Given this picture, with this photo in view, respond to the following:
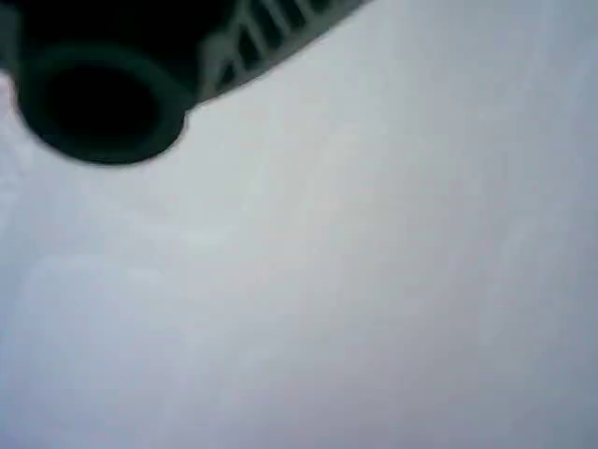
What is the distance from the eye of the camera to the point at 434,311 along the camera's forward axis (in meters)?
0.296

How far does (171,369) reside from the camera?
0.288 meters

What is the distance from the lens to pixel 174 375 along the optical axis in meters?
0.287

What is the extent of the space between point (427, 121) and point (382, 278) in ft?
0.378

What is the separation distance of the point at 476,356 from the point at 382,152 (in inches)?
6.22

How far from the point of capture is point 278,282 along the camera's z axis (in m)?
0.292

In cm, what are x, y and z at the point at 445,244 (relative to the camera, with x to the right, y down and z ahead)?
(9.6, 1.4, 29.8)

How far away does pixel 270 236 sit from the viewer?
0.962 feet

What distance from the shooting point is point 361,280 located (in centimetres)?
29.4

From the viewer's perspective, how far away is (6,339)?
0.283m

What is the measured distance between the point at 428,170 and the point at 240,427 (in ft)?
0.721

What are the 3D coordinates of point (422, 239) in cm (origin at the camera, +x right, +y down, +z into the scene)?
(8.0, 1.1, 29.7)

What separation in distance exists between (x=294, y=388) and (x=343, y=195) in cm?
13.7

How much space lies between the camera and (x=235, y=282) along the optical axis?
292 mm
